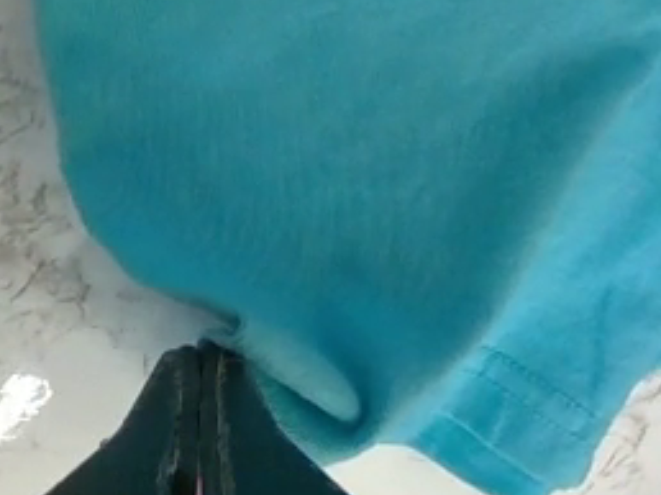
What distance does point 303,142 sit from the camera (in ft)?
0.542

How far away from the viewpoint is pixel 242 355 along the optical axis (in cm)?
17.7

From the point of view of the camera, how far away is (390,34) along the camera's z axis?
160mm

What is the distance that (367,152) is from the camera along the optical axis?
0.560ft

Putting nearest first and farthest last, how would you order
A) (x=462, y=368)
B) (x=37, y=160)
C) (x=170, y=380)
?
(x=170, y=380) < (x=37, y=160) < (x=462, y=368)

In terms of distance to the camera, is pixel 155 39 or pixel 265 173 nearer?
pixel 155 39

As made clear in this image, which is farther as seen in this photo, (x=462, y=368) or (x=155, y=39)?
(x=462, y=368)

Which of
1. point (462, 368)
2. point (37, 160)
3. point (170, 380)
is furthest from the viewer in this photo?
point (462, 368)

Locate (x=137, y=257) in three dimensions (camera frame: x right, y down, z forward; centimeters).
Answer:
(-3.3, 0.2, 16.7)

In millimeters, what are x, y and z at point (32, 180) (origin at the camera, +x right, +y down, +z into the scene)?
(-47, -10, 153)

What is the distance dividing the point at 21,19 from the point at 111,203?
0.035 meters

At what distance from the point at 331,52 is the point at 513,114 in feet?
0.119

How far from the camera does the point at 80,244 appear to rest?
0.165 meters

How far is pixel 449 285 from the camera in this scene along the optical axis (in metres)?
0.185

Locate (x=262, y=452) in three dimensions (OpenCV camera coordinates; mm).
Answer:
(-7, 21, 104)

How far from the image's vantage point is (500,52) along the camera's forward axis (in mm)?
168

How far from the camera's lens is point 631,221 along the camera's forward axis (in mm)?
193

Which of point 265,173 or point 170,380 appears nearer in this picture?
point 170,380

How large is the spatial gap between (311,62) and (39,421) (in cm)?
8.7

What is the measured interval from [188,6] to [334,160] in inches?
1.52

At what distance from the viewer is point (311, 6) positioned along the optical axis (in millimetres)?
152

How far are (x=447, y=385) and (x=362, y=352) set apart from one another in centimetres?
1.9

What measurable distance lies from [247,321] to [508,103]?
2.28 inches
